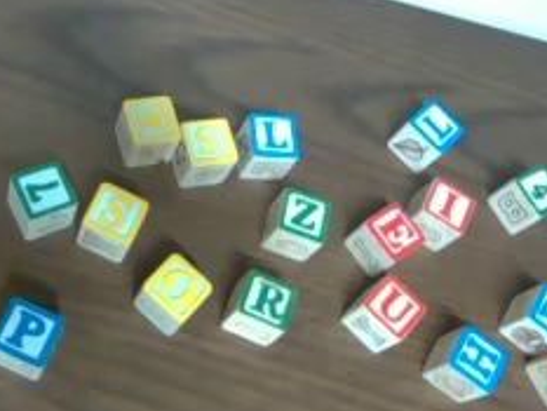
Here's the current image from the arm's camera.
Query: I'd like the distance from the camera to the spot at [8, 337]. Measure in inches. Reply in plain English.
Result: In camera coordinates, the spot at [8, 337] has a depth of 14.6 in.
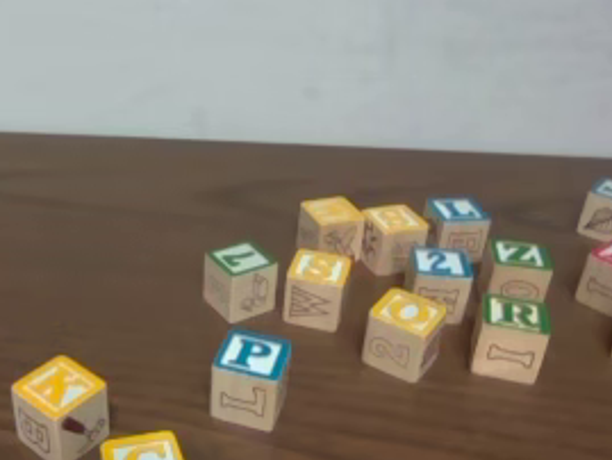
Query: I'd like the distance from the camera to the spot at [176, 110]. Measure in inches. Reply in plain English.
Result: In camera coordinates, the spot at [176, 110] has a depth of 24.0 in.
